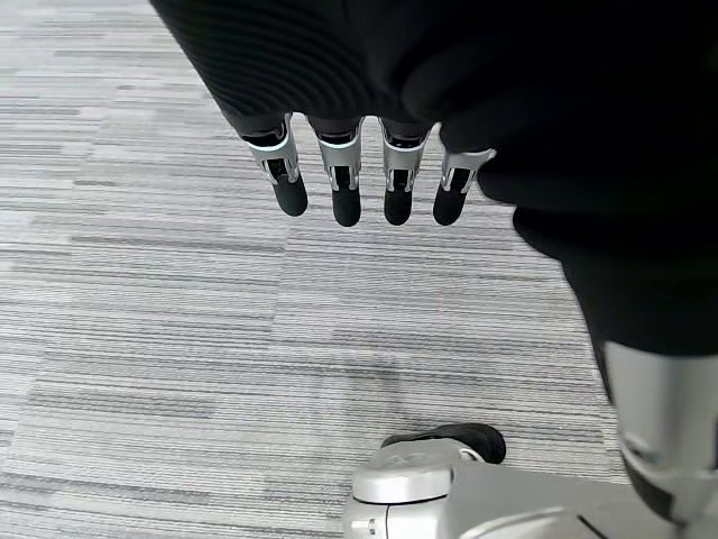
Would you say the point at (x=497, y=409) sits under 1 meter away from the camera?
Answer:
Yes.
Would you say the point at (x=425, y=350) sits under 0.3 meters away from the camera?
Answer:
No.
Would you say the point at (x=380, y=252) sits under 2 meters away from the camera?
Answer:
Yes.
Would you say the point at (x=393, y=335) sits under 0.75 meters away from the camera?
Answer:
Yes.
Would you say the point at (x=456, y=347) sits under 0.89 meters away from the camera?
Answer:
Yes.
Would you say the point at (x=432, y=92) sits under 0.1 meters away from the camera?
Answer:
Yes.
